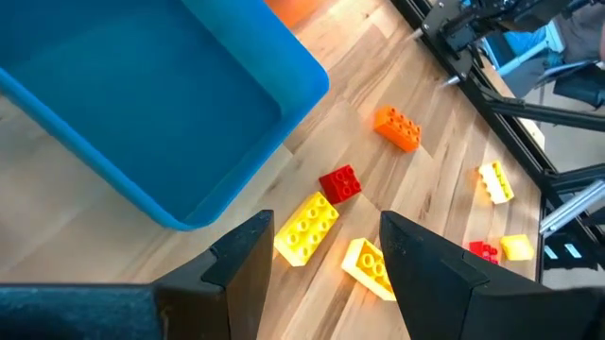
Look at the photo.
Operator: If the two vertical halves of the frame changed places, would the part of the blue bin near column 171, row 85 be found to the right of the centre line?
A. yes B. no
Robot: A
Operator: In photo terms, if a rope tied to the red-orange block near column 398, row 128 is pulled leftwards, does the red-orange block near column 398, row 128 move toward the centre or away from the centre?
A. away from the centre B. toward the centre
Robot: B
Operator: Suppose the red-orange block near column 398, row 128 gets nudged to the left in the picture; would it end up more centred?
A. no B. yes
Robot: B
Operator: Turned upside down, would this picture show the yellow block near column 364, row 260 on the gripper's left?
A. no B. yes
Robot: B
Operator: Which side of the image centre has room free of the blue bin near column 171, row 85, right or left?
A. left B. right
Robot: B
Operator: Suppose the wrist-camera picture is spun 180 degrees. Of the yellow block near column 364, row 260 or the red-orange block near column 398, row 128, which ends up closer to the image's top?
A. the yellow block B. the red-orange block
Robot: A
